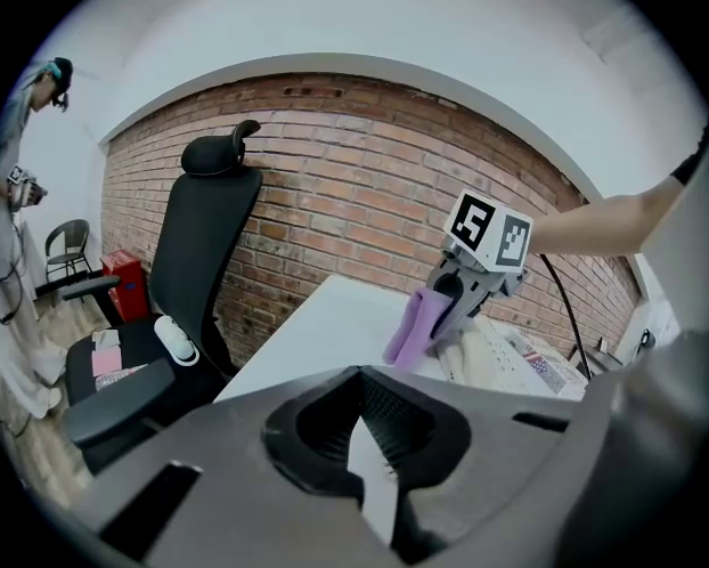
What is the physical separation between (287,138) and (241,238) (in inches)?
15.98

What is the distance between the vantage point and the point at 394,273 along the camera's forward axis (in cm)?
57.1

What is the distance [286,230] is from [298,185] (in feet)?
0.526

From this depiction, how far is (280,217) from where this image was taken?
551 millimetres

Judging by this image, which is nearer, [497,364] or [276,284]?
[497,364]

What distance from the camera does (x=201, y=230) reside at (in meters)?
0.353

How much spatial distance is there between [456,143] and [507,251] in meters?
0.547

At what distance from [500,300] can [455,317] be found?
22.63 inches

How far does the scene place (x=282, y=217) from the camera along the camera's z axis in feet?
1.806

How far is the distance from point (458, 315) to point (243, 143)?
0.714 meters

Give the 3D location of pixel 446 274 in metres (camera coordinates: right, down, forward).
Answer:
(0.132, -0.014, 0.230)

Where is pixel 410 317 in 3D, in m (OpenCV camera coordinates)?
(0.074, 0.045, 0.219)

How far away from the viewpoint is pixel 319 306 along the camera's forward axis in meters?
0.360

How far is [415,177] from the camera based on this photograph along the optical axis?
0.476m

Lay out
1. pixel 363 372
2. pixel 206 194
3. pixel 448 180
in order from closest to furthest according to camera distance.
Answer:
pixel 363 372, pixel 206 194, pixel 448 180

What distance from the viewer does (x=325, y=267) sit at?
588 millimetres

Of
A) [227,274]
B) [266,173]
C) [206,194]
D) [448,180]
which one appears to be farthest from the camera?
[227,274]

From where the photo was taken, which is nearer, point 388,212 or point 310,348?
point 310,348

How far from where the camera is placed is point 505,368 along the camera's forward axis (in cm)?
22.1

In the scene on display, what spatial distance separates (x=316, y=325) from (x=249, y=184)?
0.346m

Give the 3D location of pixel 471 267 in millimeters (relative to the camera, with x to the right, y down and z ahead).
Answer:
(143, -20, 187)

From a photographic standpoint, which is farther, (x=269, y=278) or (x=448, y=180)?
(x=269, y=278)

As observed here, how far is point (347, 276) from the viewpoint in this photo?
59.0cm
